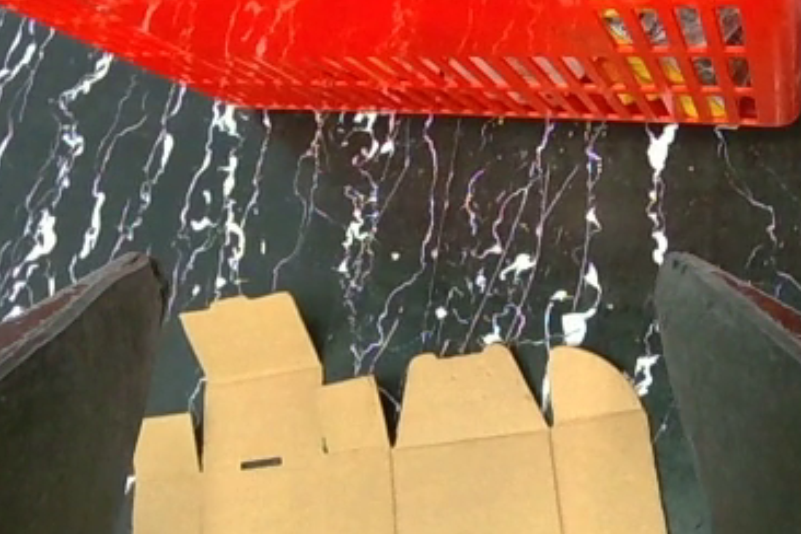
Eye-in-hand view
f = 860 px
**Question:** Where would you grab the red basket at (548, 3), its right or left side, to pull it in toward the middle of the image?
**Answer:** Left

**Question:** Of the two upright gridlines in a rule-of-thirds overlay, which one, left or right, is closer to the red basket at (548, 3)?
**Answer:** Right

